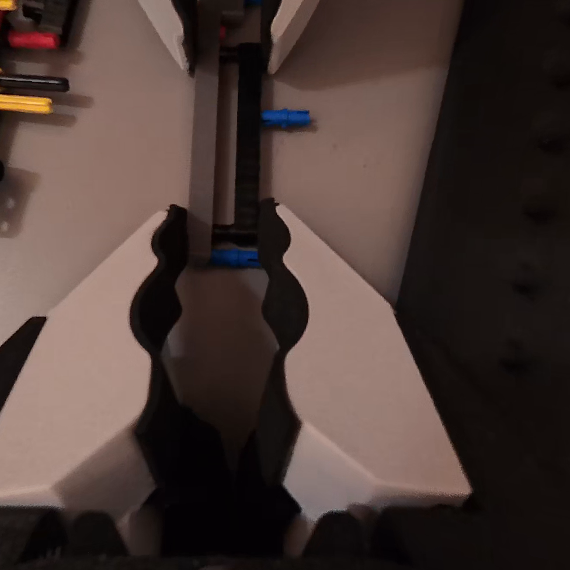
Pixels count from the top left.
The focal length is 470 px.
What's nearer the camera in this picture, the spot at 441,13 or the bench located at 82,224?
the bench located at 82,224
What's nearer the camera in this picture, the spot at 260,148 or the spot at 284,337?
the spot at 284,337
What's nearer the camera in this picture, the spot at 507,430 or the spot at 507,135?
the spot at 507,430
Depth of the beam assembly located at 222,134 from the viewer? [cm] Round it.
16 cm
